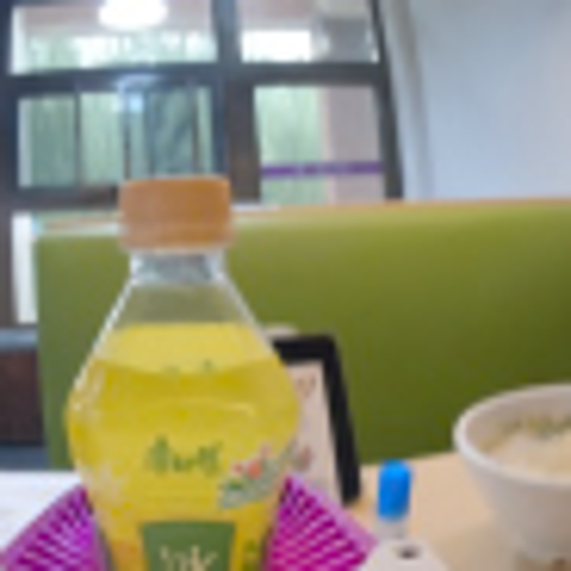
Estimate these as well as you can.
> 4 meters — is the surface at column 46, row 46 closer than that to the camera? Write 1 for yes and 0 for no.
1
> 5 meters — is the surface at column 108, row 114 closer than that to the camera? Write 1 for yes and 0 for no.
1
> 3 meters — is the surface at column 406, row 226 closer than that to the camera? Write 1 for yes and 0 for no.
1
